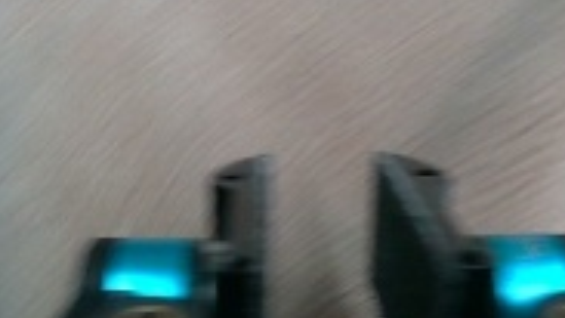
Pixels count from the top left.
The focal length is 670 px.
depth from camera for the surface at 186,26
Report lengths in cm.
Approximately 16.5 centimetres
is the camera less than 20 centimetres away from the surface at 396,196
Yep
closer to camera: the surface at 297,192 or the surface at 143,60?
The surface at 297,192
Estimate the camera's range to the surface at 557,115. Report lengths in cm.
Approximately 14.7 centimetres
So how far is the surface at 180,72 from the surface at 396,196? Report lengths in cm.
Approximately 8.1 centimetres
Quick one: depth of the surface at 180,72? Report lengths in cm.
Approximately 16.0 centimetres
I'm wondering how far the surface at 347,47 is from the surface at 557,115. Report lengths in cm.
Approximately 4.8 centimetres
